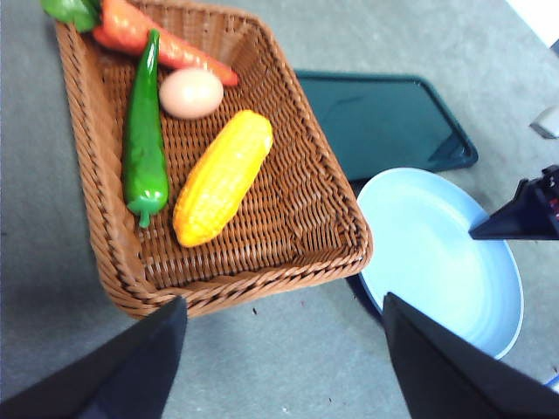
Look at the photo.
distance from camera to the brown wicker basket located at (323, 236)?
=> 33.8 cm
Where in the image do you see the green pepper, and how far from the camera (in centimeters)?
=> (144, 140), 31.0 cm
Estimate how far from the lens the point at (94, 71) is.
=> 33.9 cm
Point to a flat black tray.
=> (376, 114)
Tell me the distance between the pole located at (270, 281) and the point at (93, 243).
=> I can't spot any pole.
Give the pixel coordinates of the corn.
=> (223, 177)
